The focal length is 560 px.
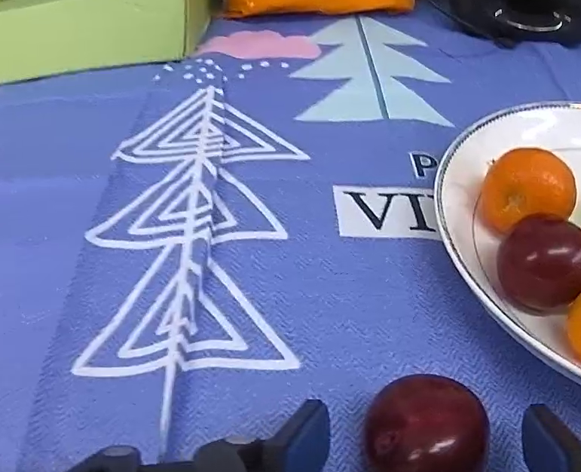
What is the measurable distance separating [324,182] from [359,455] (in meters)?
0.132

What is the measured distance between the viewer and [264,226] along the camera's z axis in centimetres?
23.0

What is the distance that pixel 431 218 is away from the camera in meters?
0.234

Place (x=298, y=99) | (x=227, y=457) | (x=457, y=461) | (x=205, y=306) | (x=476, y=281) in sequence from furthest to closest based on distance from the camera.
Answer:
(x=298, y=99) → (x=205, y=306) → (x=476, y=281) → (x=457, y=461) → (x=227, y=457)

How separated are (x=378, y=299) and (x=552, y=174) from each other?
3.40 inches

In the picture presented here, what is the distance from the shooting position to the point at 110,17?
1.078 ft

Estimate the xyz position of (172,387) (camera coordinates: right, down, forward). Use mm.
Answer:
(-39, 47, 174)

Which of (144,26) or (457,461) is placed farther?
(144,26)

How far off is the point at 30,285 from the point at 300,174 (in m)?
0.129

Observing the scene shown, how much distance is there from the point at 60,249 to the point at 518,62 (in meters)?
0.310

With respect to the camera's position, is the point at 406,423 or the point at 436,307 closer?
the point at 406,423

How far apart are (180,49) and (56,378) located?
237mm

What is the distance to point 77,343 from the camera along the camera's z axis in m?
0.187

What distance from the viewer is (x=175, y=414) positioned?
167mm

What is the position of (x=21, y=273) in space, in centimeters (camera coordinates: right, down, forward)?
(-11.3, 1.3, 21.3)

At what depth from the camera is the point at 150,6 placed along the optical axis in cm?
32.6

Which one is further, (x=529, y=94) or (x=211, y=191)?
(x=529, y=94)

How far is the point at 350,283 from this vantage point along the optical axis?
20.7 centimetres

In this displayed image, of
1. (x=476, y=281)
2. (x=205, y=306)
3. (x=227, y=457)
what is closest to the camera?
(x=227, y=457)

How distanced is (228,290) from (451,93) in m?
0.194

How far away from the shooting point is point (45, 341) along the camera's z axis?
18.7cm

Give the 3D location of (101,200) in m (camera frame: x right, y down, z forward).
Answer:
(-0.087, -0.017, 0.245)

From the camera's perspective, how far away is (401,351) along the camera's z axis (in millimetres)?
183
